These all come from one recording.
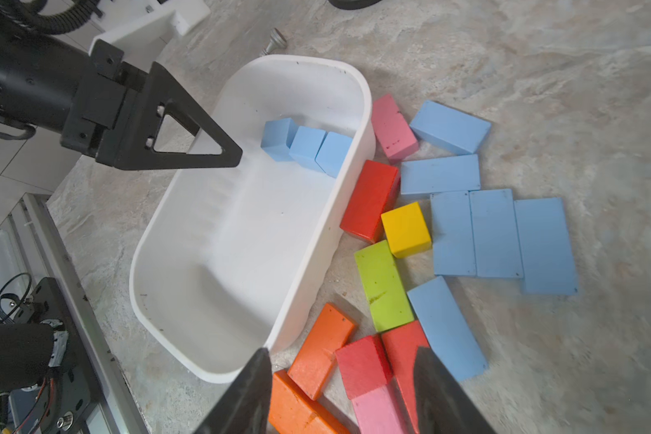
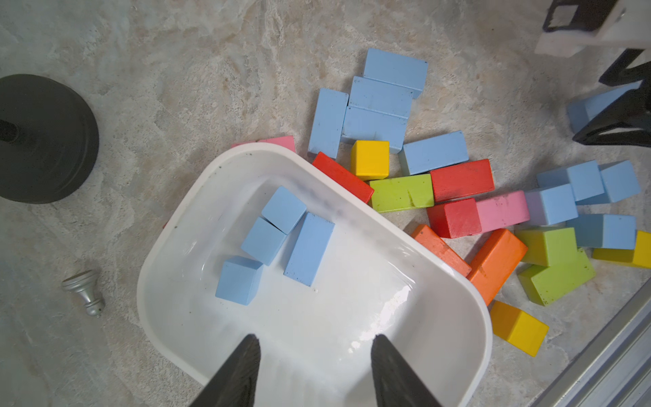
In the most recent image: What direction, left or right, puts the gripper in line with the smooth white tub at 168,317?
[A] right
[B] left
[B] left
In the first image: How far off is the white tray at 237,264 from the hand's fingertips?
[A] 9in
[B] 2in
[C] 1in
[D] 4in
[A] 9in
